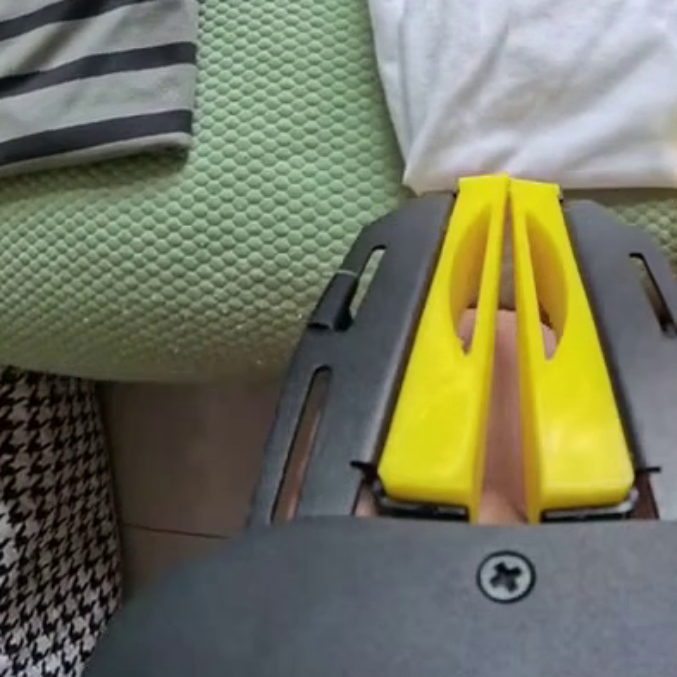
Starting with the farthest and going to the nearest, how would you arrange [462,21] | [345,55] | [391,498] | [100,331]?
[100,331], [345,55], [462,21], [391,498]

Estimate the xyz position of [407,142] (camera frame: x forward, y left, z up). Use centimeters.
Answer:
(19.7, -2.7, 8.4)

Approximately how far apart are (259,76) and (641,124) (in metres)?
0.20

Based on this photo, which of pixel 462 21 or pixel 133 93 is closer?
pixel 462 21

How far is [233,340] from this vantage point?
25.1 cm

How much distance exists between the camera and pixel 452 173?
192mm

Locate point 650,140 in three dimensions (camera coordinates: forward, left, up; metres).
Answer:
(0.186, -0.150, 0.093)

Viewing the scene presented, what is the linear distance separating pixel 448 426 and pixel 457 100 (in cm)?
16.1

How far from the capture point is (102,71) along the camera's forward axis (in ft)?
0.70

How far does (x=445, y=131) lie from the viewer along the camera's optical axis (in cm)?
18.7

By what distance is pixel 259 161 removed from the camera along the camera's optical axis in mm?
223

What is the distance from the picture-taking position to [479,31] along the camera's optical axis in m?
0.18

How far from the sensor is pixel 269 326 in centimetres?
24.3

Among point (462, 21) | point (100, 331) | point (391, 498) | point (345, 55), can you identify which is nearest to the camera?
point (391, 498)

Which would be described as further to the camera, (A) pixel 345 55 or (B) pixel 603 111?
(A) pixel 345 55

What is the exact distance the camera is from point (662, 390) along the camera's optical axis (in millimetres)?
65

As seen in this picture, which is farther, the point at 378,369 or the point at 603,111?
the point at 603,111

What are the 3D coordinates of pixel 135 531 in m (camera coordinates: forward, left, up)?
(0.719, 0.321, -0.298)

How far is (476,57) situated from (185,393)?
61.7 cm

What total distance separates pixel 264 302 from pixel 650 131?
21.0 cm

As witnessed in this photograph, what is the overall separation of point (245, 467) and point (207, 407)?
3.76 inches

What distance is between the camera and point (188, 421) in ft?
2.30

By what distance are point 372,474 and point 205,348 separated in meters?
0.20
